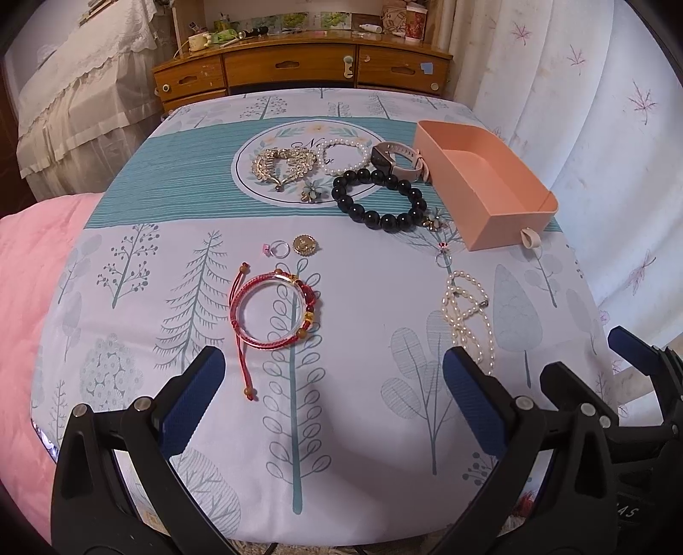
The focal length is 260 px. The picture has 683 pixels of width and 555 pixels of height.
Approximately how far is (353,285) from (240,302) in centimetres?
8.9

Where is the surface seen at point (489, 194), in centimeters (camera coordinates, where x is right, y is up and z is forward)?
(18.9, 9.1, 27.3)

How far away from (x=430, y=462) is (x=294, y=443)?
91 millimetres

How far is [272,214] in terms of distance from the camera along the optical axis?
0.245 meters

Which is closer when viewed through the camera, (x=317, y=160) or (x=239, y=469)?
(x=239, y=469)

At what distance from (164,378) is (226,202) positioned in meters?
0.185

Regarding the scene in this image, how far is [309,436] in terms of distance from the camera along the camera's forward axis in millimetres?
143

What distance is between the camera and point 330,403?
156 millimetres

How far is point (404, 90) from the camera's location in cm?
79.7

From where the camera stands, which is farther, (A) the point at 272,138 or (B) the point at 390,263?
(A) the point at 272,138

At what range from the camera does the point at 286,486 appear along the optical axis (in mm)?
122

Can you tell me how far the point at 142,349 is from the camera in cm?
16.6

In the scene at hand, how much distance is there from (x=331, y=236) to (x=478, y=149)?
275 millimetres

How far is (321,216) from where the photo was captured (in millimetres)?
244

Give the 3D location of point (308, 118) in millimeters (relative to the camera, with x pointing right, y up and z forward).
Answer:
(-42, 240, 367)

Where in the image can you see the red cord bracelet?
(275, 312)

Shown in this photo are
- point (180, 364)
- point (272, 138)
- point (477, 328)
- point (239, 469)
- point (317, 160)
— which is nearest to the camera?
point (239, 469)

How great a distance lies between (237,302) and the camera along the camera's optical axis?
18.8cm
